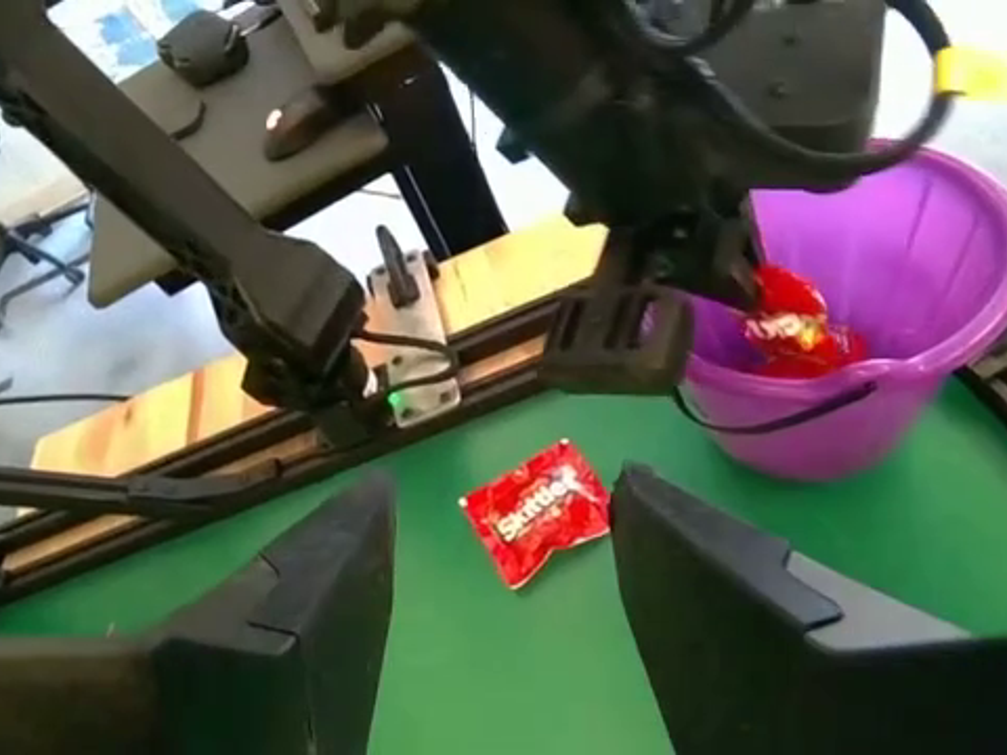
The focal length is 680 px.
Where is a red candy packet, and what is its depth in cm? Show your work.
Pixel: (540, 510)
Endpoints: (485, 545), (597, 480)
Size in pixels = sqrt((597 - 485)^2 + (545 - 480)^2) = 129 px
Actual size: about 8.1 cm
Distance = focal length * actual size / size in pixels = 680 * 8.1 / 129 = 42.7 cm
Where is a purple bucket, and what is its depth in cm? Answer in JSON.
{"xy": [911, 244], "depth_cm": 34.6}
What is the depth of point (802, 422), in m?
0.278
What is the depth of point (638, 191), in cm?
24.0
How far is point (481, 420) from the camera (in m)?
0.497
